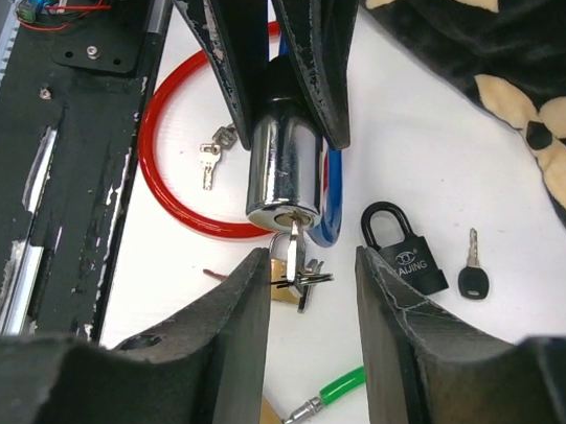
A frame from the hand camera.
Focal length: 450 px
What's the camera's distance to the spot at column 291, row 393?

34.7 cm

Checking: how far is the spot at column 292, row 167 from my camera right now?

13.9 cm

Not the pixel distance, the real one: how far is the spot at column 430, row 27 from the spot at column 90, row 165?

32.5 cm

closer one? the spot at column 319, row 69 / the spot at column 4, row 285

the spot at column 319, row 69

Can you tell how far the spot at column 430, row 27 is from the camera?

40.8 cm

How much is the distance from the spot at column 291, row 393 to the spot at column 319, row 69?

27.9 cm

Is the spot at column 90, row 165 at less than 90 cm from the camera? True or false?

true

